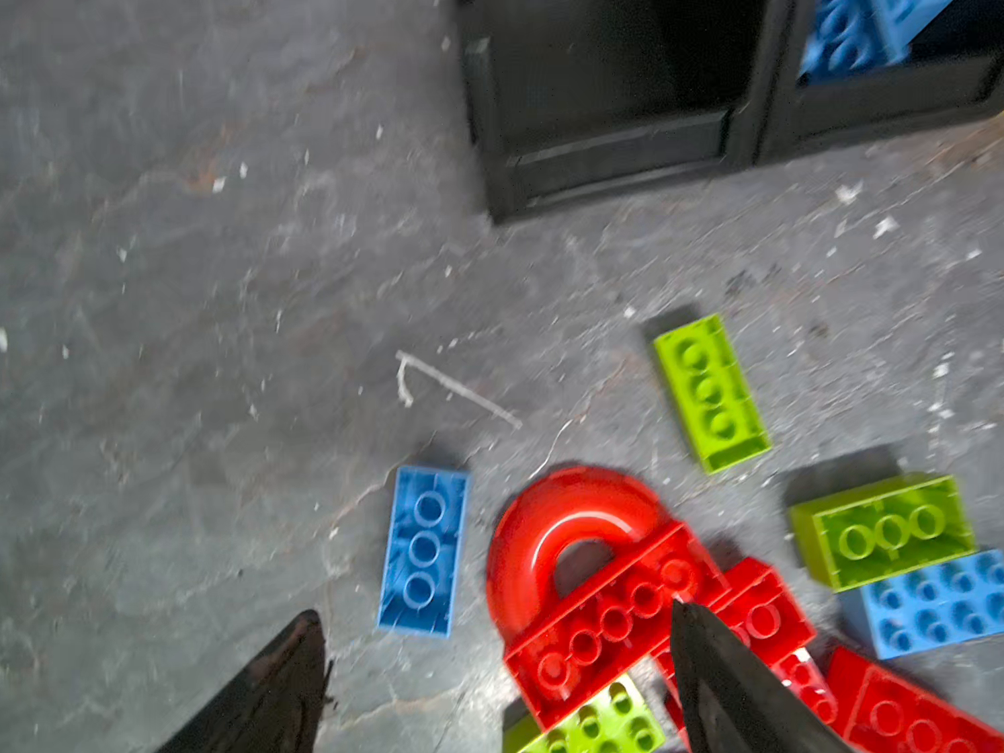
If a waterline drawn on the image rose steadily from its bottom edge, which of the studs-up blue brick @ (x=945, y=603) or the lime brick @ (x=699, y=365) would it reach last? the lime brick
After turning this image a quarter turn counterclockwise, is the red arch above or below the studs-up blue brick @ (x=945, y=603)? below
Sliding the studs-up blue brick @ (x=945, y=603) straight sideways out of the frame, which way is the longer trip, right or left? left
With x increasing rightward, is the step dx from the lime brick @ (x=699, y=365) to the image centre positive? no
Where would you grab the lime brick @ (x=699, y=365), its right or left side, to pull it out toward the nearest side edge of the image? right
